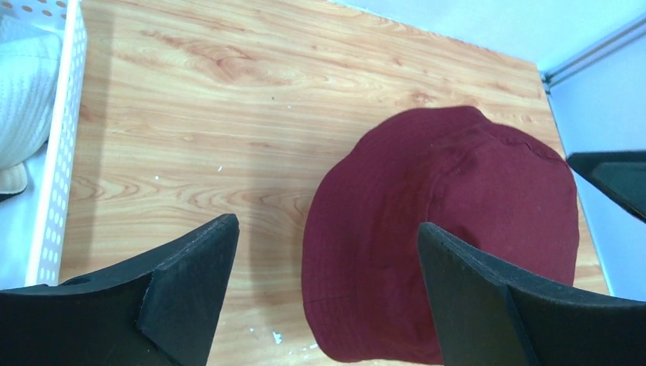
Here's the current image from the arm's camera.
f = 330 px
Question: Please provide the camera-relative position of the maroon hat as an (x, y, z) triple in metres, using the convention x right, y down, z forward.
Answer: (0.074, -0.012, 0.210)

